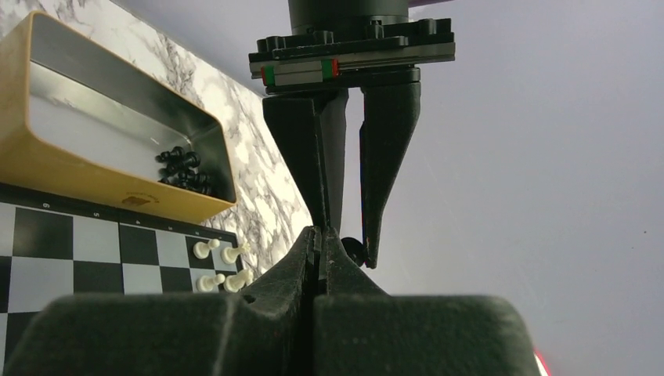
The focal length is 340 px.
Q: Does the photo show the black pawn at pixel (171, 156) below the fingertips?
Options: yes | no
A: no
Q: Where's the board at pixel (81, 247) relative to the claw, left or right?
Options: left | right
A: left
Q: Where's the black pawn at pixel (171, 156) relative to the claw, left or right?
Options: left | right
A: left
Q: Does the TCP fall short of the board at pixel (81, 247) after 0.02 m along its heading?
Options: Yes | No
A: Yes
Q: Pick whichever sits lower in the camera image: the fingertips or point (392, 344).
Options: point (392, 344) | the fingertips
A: point (392, 344)
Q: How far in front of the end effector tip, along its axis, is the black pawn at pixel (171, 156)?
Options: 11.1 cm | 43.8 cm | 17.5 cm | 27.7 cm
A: 17.5 cm
